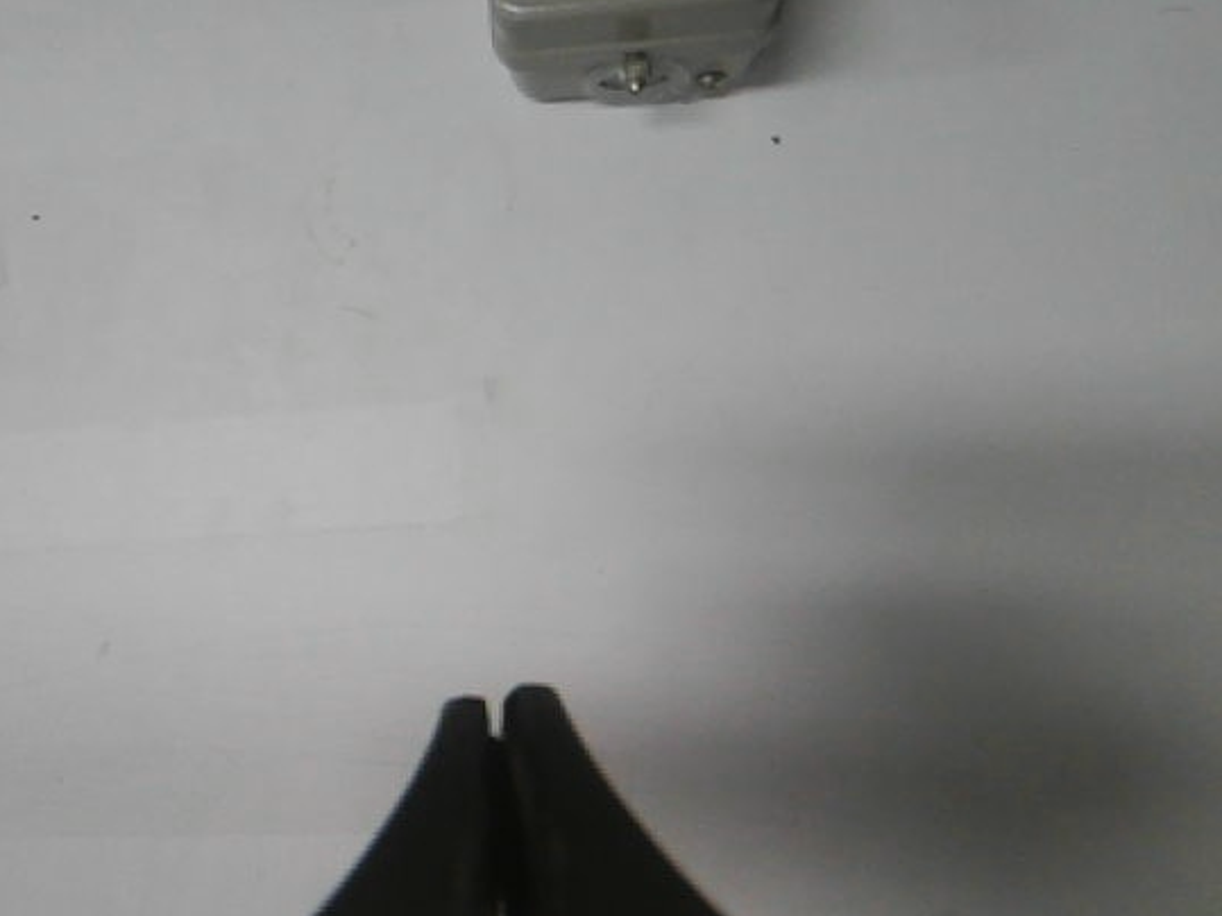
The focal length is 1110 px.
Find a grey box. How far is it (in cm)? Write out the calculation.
Pixel: (617, 30)
Edges: (493, 30), (769, 30)
Apparent size = 769 - 493 = 276 px
Physical size ~ 5.7 cm
Depth = focal length * physical size / apparent size = 1110 * 5.7 / 276 = 22.9 cm
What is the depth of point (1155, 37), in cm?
25.6
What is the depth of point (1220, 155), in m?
0.25
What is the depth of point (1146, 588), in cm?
25.5
